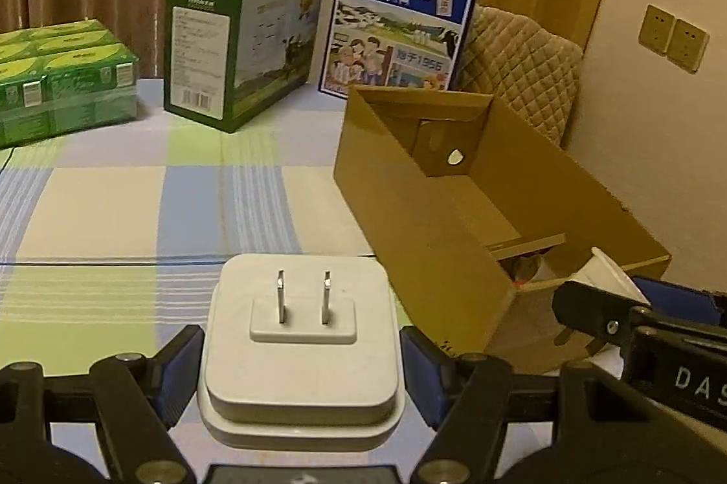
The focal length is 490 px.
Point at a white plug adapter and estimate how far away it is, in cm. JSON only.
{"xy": [303, 362], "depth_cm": 12.6}
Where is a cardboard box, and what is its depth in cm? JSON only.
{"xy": [238, 29], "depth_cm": 58.1}
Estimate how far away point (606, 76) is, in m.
0.904
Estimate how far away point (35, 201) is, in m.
0.492
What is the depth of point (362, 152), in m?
0.520
